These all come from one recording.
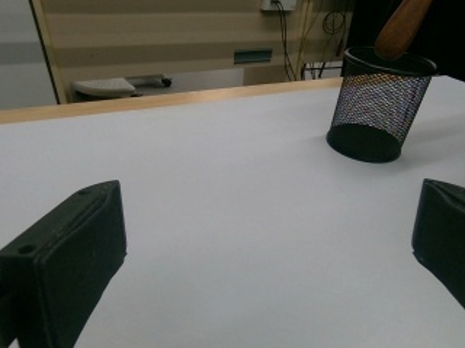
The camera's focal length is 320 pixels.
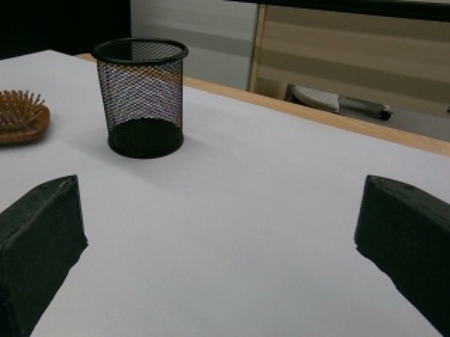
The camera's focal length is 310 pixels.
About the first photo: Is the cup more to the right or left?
right

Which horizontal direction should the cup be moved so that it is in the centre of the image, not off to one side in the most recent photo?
right

